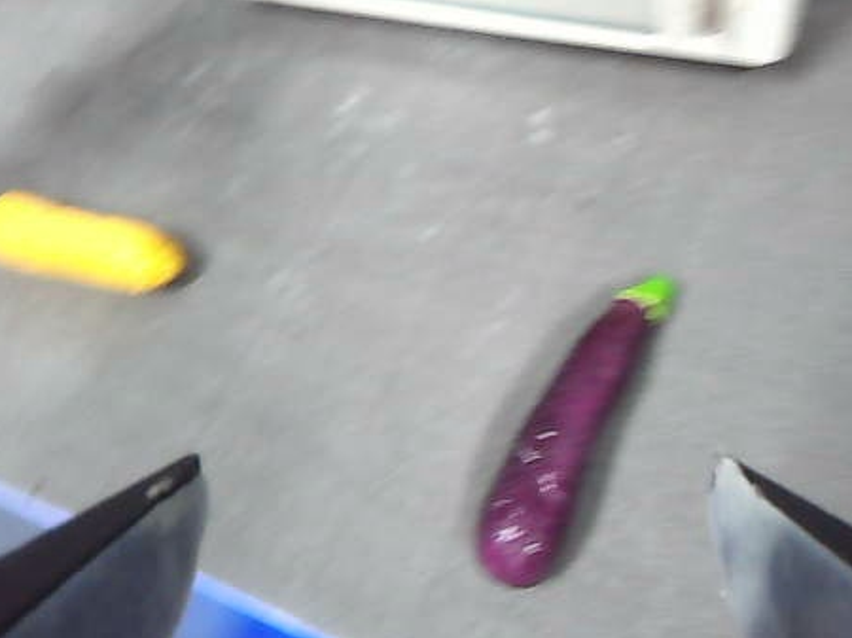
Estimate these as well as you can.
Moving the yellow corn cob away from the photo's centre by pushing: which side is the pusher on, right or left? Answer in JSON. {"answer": "right"}
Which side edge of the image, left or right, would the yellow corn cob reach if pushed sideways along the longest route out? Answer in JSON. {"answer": "right"}
